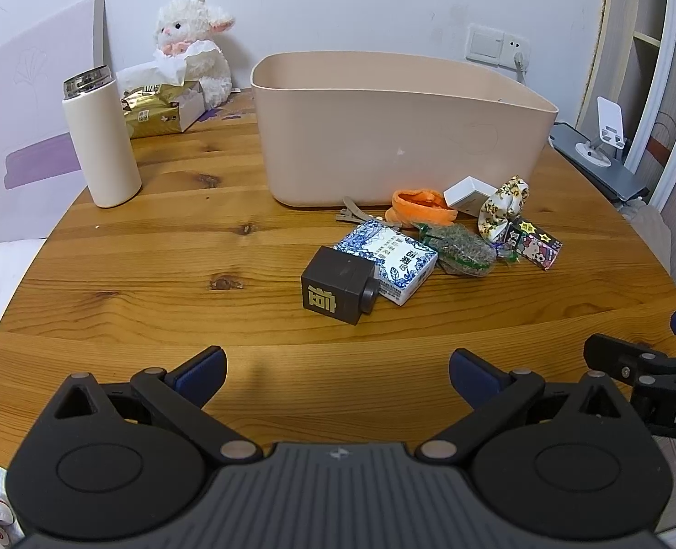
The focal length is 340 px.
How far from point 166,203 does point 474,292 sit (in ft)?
1.004

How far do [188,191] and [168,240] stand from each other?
80mm

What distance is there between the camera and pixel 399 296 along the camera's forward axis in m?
0.227

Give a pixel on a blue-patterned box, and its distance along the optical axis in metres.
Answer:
(386,256), 0.237 metres

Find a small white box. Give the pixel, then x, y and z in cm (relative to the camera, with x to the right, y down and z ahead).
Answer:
(468, 194), at (10.8, -6.6, 26.2)

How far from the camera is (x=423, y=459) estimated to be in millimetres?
59

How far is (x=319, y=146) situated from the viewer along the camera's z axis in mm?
254

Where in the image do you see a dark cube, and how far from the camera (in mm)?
(339, 285), 206 mm

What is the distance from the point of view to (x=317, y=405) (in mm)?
185

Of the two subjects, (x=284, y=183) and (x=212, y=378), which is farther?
(x=284, y=183)

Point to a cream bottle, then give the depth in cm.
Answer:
[101, 137], 26.2 cm

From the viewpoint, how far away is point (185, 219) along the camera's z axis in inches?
11.85

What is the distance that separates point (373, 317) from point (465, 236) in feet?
0.326

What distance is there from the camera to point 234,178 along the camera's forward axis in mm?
353

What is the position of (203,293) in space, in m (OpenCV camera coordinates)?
(-0.100, 0.014, 0.240)

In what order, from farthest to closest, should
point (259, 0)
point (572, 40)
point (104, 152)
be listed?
point (572, 40)
point (259, 0)
point (104, 152)

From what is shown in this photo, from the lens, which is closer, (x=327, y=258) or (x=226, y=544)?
(x=226, y=544)

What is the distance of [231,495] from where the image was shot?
47 mm

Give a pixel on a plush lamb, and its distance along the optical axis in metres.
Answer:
[193, 52], 0.444 metres

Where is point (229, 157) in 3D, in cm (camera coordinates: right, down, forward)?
(-13.4, -14.3, 39.0)

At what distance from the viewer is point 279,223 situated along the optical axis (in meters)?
0.297

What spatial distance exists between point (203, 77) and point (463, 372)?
596mm

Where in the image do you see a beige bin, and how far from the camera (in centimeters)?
(397, 130), 24.5 centimeters
